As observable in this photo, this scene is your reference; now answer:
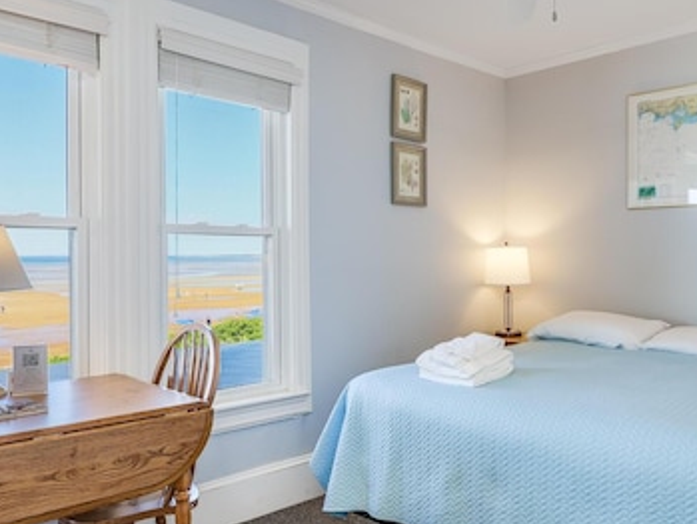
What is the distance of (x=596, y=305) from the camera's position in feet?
12.1

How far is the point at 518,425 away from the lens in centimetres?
197

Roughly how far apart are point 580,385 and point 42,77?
225 cm

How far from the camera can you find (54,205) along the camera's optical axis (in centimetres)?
240

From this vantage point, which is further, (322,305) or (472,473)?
(322,305)

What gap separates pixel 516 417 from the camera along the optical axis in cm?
201

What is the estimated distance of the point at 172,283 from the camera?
2723 millimetres

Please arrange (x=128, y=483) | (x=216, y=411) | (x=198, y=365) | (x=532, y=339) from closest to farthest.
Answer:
(x=128, y=483), (x=198, y=365), (x=216, y=411), (x=532, y=339)

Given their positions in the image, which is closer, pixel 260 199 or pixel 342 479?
pixel 342 479

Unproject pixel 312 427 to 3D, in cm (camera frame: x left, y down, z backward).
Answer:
(17, 80, -310)

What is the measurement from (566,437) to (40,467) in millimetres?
1422

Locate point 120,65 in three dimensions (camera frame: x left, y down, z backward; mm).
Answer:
(852, -739, -2454)

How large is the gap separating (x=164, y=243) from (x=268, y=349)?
2.43ft

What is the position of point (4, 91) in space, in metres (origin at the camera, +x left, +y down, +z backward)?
(1.19, -0.60, -2.30)

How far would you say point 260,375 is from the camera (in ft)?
9.88

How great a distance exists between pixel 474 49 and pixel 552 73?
57 cm

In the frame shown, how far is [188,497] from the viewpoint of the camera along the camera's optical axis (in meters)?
1.90

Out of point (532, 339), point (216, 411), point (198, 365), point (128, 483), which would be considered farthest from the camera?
point (532, 339)

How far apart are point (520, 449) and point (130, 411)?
1146mm

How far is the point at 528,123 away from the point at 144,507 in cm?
319

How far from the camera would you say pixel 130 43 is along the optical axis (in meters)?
2.48

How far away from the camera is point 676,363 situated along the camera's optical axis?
2.70m

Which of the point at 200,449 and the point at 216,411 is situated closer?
the point at 200,449
